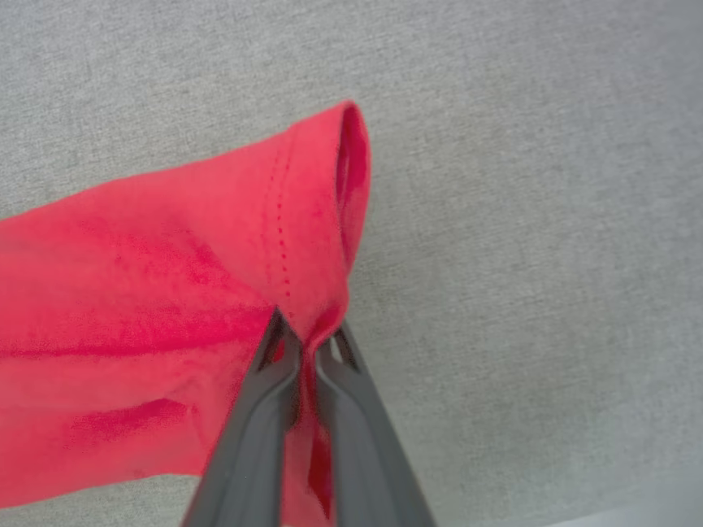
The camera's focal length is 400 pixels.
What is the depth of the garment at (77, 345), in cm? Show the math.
Physical size ≈ 13.6 cm
Endpoints: (40, 208), (115, 482)
Size in pixels = √((115 - 40)² + (482 - 208)²) = 284 px
Distance from the camera = focal length × physical size / size in pixels = 400 × 13.6 / 284 = 19.2 cm
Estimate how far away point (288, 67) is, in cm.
18.6
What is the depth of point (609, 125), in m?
0.17
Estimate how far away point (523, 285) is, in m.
0.17
